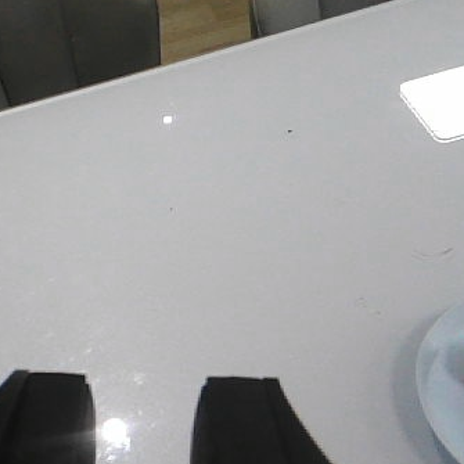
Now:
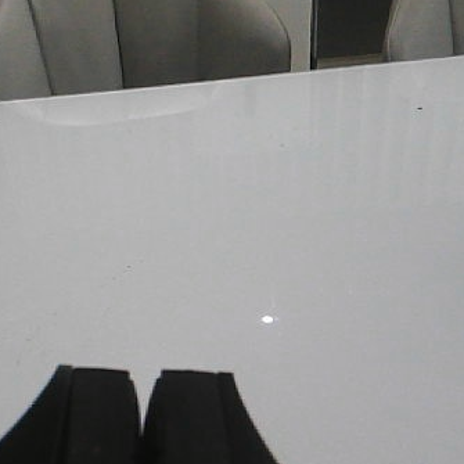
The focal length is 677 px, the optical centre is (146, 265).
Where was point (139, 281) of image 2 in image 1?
hidden
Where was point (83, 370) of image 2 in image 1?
on the gripper
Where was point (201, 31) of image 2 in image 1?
out of view
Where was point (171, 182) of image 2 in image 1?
[82, 287]
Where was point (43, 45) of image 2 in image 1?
out of view
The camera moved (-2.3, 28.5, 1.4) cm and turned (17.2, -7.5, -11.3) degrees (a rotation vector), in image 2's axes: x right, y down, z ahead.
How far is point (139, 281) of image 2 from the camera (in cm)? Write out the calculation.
Match in image 1: hidden, so can't triangulate
Estimated depth: about 46.7 cm
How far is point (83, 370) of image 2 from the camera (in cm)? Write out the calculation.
Match in image 1: it moves with the camera, so can't triangulate
Estimated depth: about 11.6 cm
